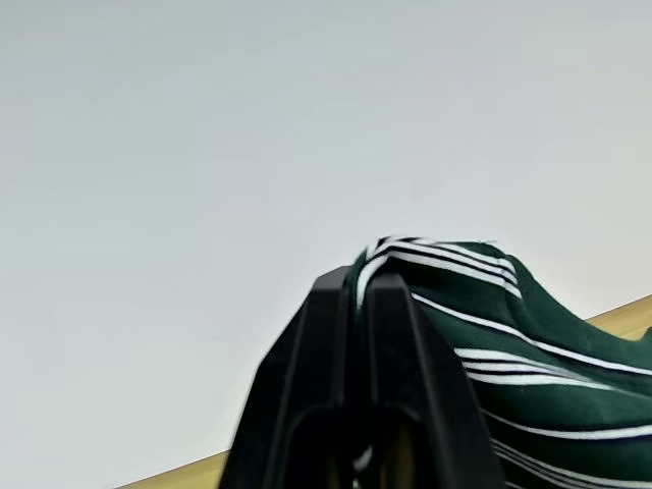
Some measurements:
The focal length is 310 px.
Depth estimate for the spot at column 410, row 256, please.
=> The spot at column 410, row 256 sits about 91 mm away.
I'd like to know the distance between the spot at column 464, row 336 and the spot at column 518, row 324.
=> 24 mm or so.
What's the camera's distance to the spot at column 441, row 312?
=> 92 mm from the camera.
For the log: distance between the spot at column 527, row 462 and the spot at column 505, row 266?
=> The distance is about 55 mm.
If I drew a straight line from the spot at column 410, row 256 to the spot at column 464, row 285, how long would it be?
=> Somewhere around 19 mm.
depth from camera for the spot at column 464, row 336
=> The camera is 89 mm from the spot at column 464, row 336.
